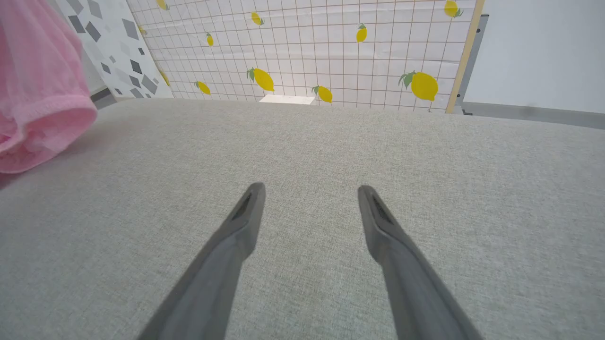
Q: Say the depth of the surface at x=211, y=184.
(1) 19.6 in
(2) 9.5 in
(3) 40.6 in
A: 2
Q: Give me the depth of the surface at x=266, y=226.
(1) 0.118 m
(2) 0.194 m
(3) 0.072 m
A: 2
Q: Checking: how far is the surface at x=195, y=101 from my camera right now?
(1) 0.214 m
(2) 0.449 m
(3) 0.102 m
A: 2
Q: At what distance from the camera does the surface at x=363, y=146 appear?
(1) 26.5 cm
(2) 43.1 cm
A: 1
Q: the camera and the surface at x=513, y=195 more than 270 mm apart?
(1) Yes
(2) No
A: 2
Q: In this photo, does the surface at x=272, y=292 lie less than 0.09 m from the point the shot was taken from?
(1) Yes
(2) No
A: 2
